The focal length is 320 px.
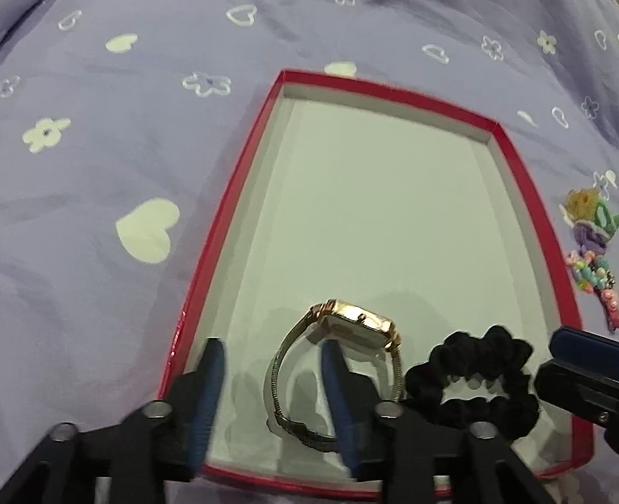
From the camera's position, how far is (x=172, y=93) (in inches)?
8.93

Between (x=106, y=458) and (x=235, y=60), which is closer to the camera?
(x=106, y=458)

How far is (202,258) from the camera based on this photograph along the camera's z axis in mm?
137

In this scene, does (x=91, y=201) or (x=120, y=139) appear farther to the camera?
(x=120, y=139)

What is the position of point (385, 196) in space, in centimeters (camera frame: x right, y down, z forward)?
(5.1, -3.7, 21.1)

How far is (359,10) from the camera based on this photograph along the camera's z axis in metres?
0.337

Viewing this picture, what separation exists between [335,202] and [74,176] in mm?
172

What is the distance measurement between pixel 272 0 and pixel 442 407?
427mm

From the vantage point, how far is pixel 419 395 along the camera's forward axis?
4.70 inches

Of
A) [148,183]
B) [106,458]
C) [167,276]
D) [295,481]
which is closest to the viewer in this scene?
[106,458]

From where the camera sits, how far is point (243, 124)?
8.77 inches

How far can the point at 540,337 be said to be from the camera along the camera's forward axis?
0.164 metres

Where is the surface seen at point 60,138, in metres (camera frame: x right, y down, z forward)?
(-0.186, -0.091, 0.183)

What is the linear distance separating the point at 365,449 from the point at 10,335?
6.44 inches

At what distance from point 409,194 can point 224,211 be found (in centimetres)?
12.8

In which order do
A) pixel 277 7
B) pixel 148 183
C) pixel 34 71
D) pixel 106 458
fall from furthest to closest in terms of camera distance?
pixel 277 7 > pixel 34 71 > pixel 148 183 > pixel 106 458

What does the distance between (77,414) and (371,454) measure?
120 millimetres

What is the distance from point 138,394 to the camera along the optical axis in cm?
11.5

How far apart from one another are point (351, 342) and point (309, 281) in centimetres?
3.8

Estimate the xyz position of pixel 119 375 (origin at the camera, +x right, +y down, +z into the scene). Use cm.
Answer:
(-8.1, 5.3, 11.7)

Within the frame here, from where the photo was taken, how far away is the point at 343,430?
0.079 m

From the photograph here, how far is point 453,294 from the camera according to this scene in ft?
0.574

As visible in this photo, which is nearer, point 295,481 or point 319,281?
point 295,481
